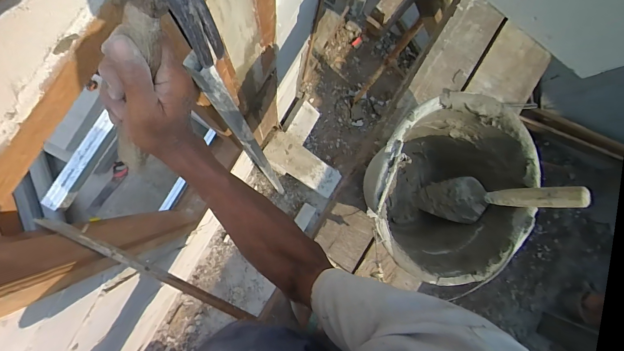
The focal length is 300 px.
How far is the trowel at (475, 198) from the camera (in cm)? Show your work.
Endpoints: (419, 191), (588, 205)
Real span ~ 29.9 cm
Apparent span = sqrt((588 - 419)**2 + (205 - 191)**2) = 170 px
Distance from the camera = focal length * real span / apparent span = 300 * 29.9 / 170 = 52.8 cm
